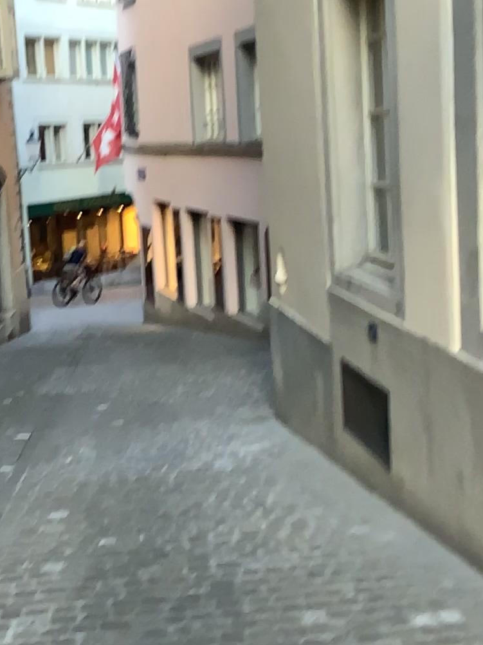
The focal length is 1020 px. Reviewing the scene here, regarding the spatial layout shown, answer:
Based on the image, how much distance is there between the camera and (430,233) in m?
4.15

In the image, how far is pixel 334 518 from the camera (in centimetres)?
480

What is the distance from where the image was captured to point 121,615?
12.4 ft

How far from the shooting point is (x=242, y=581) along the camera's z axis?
4.07 m

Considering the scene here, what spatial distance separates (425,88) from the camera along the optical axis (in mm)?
4011

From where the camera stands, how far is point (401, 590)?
3860 millimetres

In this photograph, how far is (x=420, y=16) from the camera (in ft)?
13.2

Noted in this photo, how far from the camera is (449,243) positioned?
13.0 ft

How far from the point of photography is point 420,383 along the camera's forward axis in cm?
451
